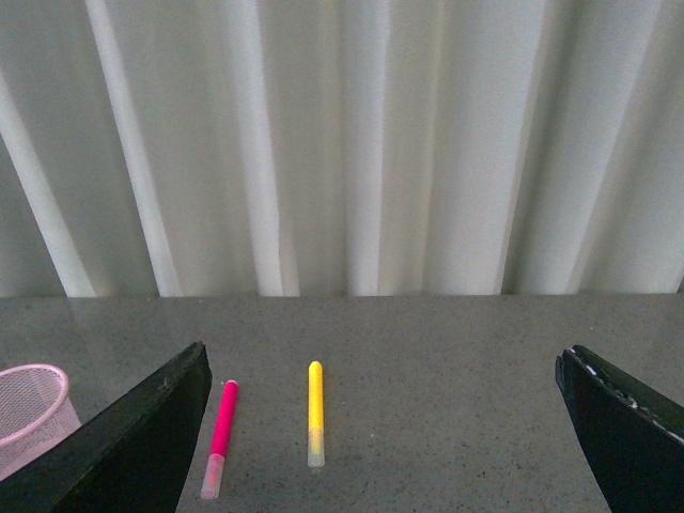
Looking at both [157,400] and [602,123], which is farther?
[602,123]

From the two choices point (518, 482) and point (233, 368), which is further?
point (233, 368)

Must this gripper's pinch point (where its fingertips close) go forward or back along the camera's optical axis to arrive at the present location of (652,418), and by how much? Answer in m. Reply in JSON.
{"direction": "back", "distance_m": 0.029}

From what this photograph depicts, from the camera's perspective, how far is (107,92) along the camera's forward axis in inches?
21.18

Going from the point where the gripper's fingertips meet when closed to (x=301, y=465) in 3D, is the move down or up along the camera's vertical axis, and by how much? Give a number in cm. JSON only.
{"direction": "down", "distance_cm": 16.9}

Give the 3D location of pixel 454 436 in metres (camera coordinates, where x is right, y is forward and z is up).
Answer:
(0.113, 0.426, -0.176)

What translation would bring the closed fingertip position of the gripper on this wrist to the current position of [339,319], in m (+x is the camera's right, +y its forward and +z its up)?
(-0.012, 0.509, -0.059)

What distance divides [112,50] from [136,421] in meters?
0.524

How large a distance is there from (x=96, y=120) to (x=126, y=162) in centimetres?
6.4

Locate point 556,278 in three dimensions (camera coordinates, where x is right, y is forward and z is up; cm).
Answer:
(34.0, 67.4, -2.7)

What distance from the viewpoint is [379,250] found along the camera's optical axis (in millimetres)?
627

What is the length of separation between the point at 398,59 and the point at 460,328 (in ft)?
1.164

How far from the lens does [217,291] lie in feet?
2.302

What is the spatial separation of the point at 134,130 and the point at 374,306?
396mm

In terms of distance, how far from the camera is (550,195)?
62.2 centimetres

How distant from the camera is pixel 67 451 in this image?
0.215 ft

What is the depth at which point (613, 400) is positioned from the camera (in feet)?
0.261

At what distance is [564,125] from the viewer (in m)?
0.571

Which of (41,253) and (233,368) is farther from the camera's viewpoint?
(41,253)

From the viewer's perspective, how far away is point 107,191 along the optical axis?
622mm

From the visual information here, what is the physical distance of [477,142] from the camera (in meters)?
0.563

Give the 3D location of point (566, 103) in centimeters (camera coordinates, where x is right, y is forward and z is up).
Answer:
(29.7, 55.8, 21.0)

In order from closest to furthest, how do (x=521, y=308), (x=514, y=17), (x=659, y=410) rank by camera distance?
(x=659, y=410) → (x=514, y=17) → (x=521, y=308)

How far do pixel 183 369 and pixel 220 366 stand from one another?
46.5 centimetres

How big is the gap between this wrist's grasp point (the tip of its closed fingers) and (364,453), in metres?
0.350

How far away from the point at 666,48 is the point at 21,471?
0.681 metres

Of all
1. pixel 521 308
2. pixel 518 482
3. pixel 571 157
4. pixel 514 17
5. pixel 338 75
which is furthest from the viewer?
pixel 521 308
